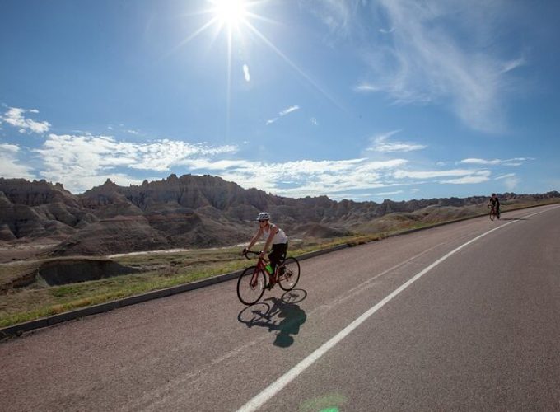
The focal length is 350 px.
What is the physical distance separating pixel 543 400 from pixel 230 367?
3429mm

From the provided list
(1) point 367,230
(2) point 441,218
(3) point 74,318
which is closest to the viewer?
(3) point 74,318

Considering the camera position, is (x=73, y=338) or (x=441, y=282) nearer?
(x=73, y=338)

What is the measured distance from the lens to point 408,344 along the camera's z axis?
5.05 meters

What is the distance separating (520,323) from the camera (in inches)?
226

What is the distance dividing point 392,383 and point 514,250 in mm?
11872

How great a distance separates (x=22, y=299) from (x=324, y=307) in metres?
28.1

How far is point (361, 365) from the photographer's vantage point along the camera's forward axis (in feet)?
14.5

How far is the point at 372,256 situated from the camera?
14336 millimetres

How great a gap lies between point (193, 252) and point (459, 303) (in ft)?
246

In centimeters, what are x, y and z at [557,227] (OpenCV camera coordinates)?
(1638, 124, 2094)

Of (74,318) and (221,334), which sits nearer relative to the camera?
(221,334)

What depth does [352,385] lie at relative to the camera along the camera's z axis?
3.94 m

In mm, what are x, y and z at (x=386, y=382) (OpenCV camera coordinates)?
(1196, 1982, 3975)

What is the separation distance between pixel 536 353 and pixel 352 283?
15.9 feet

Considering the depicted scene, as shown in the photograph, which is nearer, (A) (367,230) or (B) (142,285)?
(B) (142,285)

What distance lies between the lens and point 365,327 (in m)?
5.77

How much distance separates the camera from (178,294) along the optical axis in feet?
30.4

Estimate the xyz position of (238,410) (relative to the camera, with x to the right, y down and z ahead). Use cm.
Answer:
(-42, 205, 355)

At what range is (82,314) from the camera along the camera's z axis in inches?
296

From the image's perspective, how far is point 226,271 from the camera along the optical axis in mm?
11906

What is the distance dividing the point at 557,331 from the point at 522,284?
3.23 metres

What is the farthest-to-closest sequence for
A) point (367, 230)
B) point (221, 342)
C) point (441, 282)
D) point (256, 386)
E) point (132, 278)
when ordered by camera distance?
point (367, 230), point (132, 278), point (441, 282), point (221, 342), point (256, 386)
